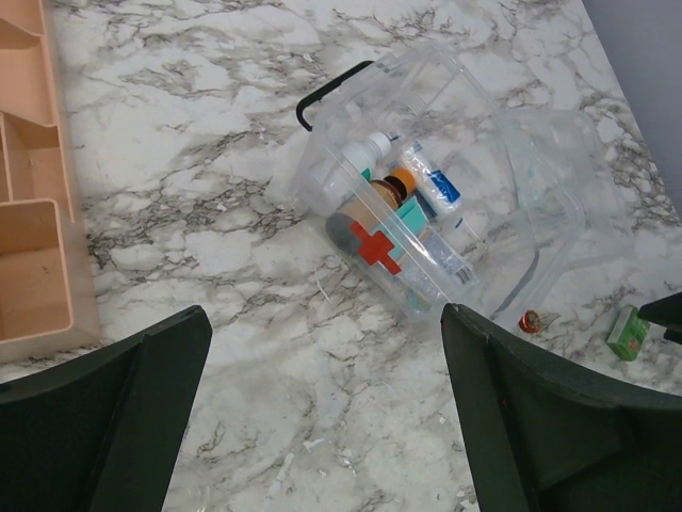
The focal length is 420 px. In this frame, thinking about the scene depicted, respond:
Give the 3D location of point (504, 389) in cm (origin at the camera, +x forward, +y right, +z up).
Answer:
(9.5, 3.6, -2.9)

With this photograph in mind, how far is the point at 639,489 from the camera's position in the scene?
5.6cm

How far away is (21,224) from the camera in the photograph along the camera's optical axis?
0.272 meters

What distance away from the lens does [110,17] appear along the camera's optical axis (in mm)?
393

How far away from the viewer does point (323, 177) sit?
330 millimetres

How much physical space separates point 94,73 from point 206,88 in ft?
0.317

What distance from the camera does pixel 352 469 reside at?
1.182ft

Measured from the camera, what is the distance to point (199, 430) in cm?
32.8

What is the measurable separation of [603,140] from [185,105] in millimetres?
564

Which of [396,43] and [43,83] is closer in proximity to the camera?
[43,83]

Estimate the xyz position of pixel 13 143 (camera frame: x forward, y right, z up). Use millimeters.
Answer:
(291, -234, 83)

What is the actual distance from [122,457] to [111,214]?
307 millimetres

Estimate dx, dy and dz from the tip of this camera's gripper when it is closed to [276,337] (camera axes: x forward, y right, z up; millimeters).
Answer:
(219, -53, -48)

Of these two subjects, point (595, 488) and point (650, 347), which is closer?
point (595, 488)

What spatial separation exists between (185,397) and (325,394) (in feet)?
0.843

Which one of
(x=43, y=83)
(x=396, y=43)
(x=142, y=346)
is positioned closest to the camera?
(x=142, y=346)

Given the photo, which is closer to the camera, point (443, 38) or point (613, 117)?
point (443, 38)

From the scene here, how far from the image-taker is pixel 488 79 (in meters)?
0.549

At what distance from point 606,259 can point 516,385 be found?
541 millimetres

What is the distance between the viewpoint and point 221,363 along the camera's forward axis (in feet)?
1.138

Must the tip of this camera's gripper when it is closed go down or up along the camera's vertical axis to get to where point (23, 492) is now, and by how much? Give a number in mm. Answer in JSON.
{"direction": "down", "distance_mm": 17}

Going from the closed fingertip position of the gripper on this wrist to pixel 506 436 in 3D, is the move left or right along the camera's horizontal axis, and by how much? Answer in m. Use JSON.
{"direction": "right", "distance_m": 0.044}

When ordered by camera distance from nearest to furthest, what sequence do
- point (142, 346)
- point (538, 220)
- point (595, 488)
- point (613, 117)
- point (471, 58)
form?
point (595, 488) < point (142, 346) < point (538, 220) < point (471, 58) < point (613, 117)

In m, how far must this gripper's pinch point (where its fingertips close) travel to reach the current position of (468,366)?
0.053

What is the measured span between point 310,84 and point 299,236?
6.85 inches

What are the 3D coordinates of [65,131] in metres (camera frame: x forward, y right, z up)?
(0.332, -0.225, 0.104)

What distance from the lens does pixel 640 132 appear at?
0.651 m
